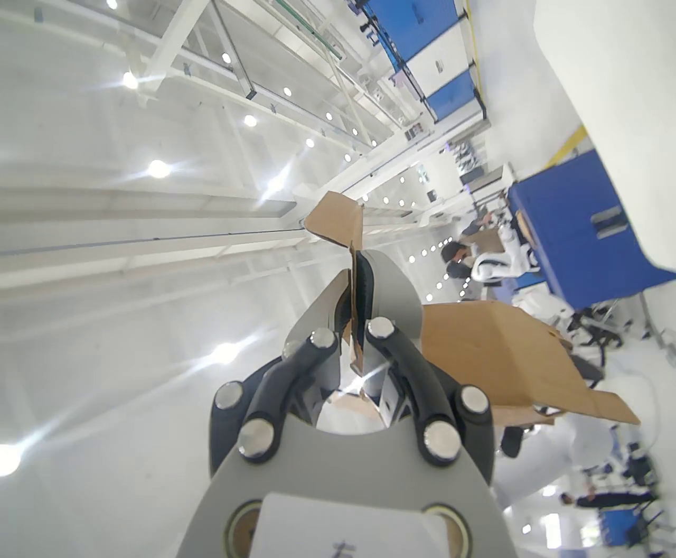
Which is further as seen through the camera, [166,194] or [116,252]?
[166,194]

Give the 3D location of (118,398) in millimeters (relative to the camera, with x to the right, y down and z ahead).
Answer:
(-2553, 1469, 2670)

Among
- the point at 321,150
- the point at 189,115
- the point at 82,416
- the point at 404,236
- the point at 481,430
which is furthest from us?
the point at 404,236

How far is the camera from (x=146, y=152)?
3389 mm

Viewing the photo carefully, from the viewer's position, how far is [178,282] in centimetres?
357.1

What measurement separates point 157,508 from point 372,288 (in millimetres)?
4067

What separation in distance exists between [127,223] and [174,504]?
3521 mm

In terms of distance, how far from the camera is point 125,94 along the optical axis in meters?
3.278

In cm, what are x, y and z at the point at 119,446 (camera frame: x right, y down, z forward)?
(-242.9, 192.8, 249.5)

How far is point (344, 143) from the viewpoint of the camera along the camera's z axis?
21.535ft

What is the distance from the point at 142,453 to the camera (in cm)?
260.1

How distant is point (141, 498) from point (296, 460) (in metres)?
4.015

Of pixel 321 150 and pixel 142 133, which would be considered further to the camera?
pixel 321 150

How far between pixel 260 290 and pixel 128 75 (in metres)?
3.648

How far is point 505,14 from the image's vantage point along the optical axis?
2.453m

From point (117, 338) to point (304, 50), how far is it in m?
6.766

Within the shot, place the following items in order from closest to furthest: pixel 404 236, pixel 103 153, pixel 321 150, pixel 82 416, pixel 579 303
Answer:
pixel 579 303
pixel 82 416
pixel 103 153
pixel 321 150
pixel 404 236

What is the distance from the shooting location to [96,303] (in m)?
2.870

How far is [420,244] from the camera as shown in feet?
26.678

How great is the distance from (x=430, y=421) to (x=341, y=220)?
0.104 metres

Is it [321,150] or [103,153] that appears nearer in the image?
[103,153]

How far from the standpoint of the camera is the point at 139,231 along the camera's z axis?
338.3cm

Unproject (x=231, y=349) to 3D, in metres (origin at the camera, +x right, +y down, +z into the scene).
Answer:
(-1.616, 1.174, 3.644)
